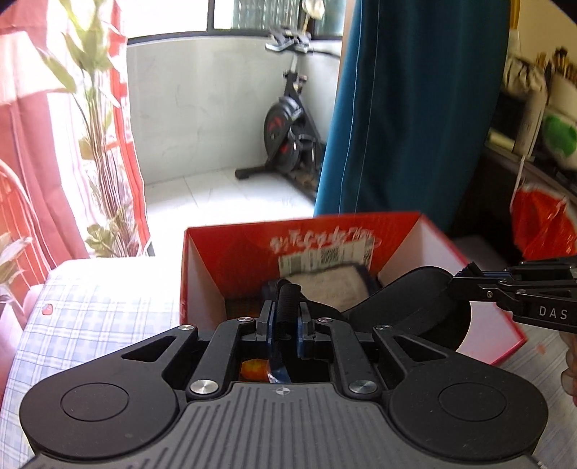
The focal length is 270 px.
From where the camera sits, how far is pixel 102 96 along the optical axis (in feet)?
1.609

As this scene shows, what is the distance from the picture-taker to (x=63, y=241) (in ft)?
1.364

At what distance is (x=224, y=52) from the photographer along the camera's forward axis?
4.775 feet

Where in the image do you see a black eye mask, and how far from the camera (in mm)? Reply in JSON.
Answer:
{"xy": [408, 299], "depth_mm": 177}

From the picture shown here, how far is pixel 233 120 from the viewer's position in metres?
1.780

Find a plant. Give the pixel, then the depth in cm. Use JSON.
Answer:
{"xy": [97, 144], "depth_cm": 52.1}

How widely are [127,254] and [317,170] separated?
1.121 meters

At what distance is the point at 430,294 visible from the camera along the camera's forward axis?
0.173 meters

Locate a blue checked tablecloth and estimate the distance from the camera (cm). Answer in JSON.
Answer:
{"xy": [90, 307], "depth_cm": 32.1}

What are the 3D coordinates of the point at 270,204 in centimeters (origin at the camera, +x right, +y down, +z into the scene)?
(-8.1, -23.3, 157.7)

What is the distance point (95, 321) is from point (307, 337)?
13.86 inches

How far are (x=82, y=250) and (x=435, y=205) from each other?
0.760 meters

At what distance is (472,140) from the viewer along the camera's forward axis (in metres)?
0.362

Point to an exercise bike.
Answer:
(289, 134)

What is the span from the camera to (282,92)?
5.845 ft

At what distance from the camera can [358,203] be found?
1.489ft

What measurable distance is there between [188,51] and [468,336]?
1.928 metres

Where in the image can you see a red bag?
(541, 224)

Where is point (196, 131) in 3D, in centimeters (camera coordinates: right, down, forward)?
(-61.4, -78.3, 170.9)

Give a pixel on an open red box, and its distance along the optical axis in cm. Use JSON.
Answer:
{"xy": [231, 253], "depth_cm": 30.2}

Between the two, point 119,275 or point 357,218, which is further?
point 119,275

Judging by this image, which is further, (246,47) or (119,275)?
(246,47)
